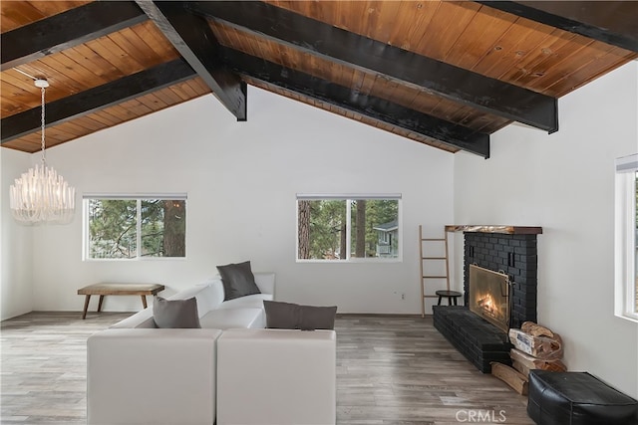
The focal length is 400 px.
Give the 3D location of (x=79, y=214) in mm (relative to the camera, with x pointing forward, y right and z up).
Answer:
(6555, -3919, -33)

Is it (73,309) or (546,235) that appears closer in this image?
(546,235)

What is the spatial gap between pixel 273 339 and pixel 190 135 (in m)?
4.63

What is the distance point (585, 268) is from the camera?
3242mm

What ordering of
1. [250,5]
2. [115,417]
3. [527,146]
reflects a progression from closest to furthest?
[115,417] < [250,5] < [527,146]

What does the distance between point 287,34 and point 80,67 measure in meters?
2.57

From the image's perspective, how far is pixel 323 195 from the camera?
649cm

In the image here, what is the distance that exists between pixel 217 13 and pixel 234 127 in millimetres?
3146

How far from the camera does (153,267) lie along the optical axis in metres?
6.52

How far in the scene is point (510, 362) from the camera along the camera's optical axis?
395 cm

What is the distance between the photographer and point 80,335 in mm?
5211

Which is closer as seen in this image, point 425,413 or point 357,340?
point 425,413

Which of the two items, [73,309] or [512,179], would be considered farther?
[73,309]

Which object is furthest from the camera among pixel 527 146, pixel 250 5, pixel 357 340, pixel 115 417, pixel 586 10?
pixel 357 340

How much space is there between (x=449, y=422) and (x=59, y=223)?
21.1 ft

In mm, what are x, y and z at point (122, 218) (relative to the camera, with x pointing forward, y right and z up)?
(6695, -3287, -100)

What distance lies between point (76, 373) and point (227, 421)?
2086 mm

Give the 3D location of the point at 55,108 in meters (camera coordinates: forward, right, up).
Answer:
(5.05, -3.32, 1.31)

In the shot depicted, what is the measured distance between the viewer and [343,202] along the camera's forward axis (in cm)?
663

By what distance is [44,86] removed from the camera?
4.52 m

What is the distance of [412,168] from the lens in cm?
648

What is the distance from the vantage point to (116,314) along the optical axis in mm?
6422

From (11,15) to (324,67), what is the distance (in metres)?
2.84
